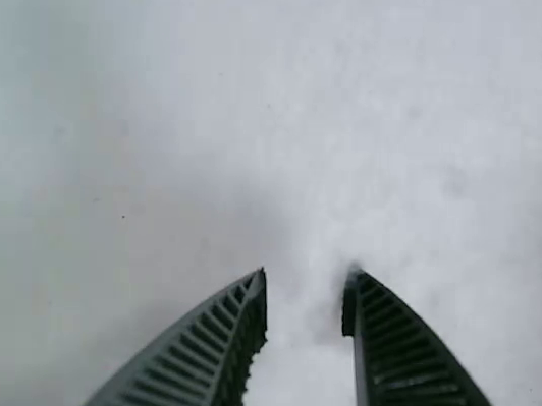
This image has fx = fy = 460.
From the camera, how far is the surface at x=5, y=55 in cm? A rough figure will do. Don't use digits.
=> nineteen centimetres
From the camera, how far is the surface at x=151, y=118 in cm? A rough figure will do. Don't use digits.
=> eighteen centimetres
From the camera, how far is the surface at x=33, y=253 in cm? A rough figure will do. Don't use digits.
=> seventeen centimetres
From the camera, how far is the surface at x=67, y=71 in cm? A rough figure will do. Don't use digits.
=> eighteen centimetres
